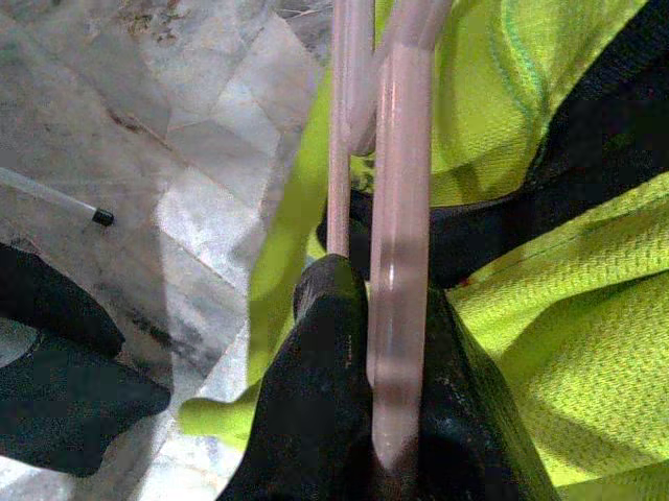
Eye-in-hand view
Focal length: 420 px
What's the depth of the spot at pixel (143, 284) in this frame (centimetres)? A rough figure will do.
Roughly 72 centimetres.

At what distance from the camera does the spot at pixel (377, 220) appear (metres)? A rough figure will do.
The spot at pixel (377, 220) sits about 0.06 metres away.

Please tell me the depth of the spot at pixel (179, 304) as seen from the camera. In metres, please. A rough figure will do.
Roughly 0.72 metres from the viewpoint.

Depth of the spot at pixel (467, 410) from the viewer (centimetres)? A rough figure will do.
Around 6 centimetres.

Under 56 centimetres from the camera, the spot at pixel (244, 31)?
No.

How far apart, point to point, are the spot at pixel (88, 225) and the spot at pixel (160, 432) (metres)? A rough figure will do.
Roughly 0.37 metres in a straight line.

